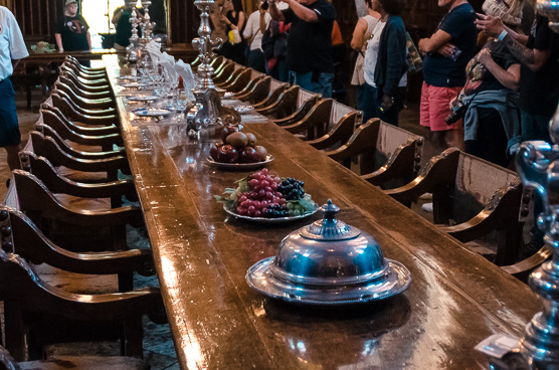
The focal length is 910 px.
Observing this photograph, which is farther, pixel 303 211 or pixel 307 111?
pixel 307 111

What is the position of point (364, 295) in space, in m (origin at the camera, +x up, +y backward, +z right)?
(-0.24, -2.07, 0.19)

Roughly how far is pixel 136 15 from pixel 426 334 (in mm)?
8311

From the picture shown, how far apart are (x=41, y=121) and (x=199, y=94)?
2.95ft

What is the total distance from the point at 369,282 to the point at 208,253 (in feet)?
1.95

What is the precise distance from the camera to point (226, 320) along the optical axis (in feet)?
6.73

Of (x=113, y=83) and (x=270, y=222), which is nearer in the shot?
(x=270, y=222)

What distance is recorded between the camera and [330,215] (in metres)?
2.18

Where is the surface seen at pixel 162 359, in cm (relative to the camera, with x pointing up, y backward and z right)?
(-75, -400, -51)

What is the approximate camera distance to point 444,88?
6.24m

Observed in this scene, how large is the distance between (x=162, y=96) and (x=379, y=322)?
4.38 metres

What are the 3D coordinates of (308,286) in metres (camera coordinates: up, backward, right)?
(-0.23, -2.10, 0.06)

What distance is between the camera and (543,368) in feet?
3.94

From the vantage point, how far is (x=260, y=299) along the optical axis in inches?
85.2

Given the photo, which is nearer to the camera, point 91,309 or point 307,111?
point 91,309

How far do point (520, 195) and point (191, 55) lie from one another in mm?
10806

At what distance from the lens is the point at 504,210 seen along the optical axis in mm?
3033

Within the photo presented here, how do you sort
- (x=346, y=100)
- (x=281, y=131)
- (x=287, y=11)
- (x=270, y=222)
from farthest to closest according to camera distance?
(x=346, y=100), (x=287, y=11), (x=281, y=131), (x=270, y=222)

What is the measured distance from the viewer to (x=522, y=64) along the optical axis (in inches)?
199

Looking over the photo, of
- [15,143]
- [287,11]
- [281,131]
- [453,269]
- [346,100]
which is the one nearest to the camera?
[453,269]

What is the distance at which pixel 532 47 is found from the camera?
4.96m

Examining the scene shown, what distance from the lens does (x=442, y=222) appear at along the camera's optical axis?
3662mm

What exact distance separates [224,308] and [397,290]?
0.40m
